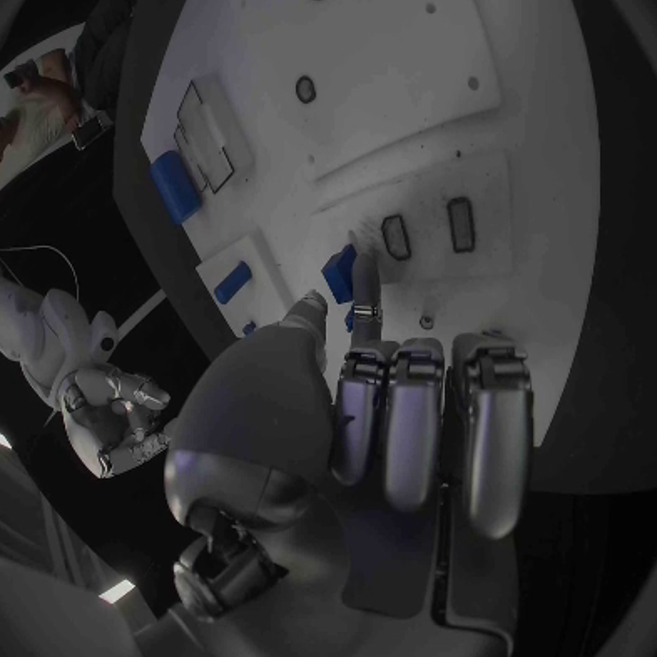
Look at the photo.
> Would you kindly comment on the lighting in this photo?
The photo is dim overall, with dark areas around the edges.
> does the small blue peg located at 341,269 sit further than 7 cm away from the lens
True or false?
True
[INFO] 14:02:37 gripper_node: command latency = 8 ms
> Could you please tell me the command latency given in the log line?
8 ms
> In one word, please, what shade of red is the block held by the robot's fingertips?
Blue
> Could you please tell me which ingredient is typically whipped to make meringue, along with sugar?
Egg whites
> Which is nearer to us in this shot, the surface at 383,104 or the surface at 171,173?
The surface at 383,104
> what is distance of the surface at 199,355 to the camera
106.2 cm
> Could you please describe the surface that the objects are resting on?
They are on a pale, smooth tabletop with dark surroundings.
